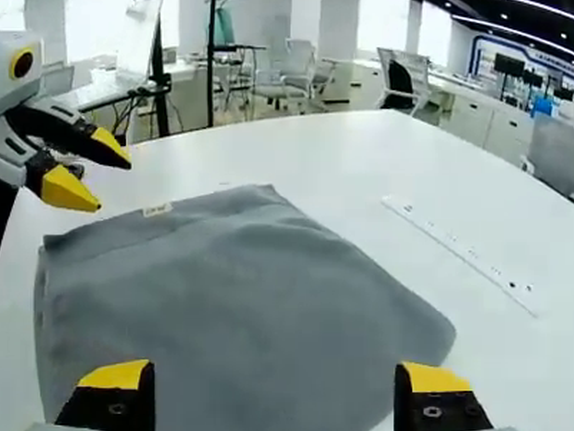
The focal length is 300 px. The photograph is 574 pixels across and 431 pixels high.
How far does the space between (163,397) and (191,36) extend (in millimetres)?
4682

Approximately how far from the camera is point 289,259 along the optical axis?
1.051 feet

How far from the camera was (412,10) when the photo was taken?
4.926 meters

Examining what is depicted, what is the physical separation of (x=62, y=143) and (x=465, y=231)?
20.56 inches

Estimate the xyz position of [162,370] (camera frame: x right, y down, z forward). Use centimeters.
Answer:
(-9.7, 12.2, 20.1)

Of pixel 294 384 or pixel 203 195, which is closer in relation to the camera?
pixel 294 384

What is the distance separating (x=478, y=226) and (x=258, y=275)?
1.193 feet

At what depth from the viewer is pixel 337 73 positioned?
3804 mm

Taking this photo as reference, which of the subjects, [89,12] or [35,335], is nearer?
[35,335]

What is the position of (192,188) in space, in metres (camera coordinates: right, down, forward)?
(-0.145, -0.043, 0.452)

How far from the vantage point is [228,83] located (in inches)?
89.08

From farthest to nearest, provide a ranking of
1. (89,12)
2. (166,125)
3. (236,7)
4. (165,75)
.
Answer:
(236,7)
(89,12)
(166,125)
(165,75)

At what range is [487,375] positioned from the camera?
0.208 m

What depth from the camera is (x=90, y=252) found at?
30.5cm

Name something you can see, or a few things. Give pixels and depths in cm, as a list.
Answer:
- small tag (158,209): 37.4 cm

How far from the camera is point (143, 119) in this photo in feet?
7.437

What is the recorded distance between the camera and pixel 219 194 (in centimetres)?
42.5

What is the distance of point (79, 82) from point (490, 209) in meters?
4.709
